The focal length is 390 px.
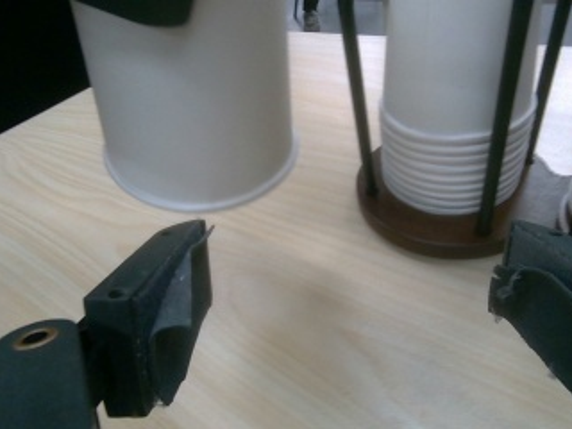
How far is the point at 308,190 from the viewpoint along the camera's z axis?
0.26 m

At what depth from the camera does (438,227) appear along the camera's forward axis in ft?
0.63

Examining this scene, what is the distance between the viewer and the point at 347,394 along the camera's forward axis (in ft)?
0.51

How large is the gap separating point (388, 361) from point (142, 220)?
188 mm

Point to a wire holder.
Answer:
[438, 218]

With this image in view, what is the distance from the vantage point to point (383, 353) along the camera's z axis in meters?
0.16

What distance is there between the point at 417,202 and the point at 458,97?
0.201ft

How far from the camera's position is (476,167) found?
0.17 m

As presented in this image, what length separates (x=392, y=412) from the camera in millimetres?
145

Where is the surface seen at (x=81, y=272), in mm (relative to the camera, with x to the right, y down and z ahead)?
(-124, 35, 246)

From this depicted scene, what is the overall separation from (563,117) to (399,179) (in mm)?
155

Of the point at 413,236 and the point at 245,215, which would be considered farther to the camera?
the point at 245,215

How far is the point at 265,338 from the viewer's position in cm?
18.2

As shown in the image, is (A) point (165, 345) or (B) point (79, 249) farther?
(B) point (79, 249)

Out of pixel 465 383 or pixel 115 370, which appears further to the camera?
pixel 465 383

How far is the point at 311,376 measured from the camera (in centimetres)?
16.3

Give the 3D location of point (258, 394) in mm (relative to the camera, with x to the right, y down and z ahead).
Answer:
(-11, 75, 164)

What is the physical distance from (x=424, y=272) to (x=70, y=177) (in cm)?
29.4
